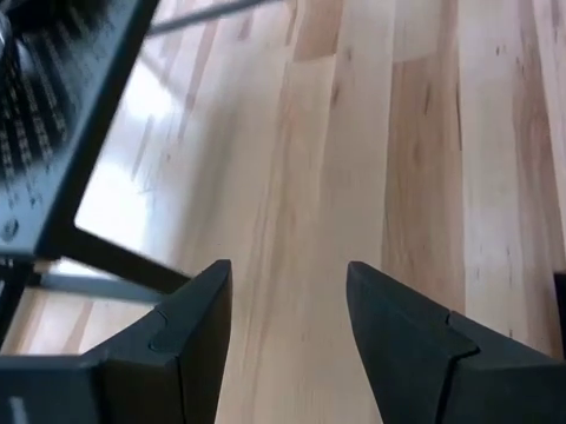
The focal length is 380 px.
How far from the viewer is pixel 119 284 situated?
29.2 centimetres

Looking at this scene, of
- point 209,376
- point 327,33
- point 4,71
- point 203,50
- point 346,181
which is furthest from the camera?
point 203,50

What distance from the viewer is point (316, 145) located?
28.0 cm

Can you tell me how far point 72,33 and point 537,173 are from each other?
26.7 cm

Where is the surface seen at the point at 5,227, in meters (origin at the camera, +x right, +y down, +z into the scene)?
(-0.115, 0.007, 0.150)

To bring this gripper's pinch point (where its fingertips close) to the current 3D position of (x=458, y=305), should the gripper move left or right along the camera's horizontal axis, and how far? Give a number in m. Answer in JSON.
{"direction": "right", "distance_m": 0.086}

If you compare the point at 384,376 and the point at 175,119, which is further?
the point at 175,119

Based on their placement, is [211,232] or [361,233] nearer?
[361,233]

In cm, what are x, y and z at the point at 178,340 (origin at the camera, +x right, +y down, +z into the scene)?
(-1.7, 2.1, 6.0)

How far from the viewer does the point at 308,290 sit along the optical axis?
23.4 centimetres

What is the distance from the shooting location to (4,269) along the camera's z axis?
0.319 m

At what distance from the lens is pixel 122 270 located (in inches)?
7.10

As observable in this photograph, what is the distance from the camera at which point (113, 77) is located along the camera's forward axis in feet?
0.573

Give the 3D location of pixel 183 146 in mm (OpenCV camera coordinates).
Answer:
(-89, -58, 335)

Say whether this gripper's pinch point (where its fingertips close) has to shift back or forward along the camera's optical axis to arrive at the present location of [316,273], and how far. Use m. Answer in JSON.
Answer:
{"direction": "forward", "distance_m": 0.127}

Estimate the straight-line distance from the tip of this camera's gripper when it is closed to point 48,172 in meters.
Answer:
0.120

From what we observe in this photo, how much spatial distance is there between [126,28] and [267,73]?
165 mm

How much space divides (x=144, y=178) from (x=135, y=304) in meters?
0.116

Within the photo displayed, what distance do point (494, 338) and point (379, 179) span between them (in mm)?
188

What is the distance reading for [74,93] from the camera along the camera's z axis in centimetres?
17.5

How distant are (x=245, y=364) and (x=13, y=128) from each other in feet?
0.595

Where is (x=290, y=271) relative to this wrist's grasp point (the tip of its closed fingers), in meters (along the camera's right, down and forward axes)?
(0.001, 0.018, 0.134)

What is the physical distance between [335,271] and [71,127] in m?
0.161

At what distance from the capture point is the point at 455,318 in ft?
0.246

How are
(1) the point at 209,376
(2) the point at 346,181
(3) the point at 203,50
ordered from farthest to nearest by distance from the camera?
(3) the point at 203,50, (2) the point at 346,181, (1) the point at 209,376

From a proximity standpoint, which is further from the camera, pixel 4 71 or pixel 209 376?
pixel 4 71

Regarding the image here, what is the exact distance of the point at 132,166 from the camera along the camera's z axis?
350 millimetres
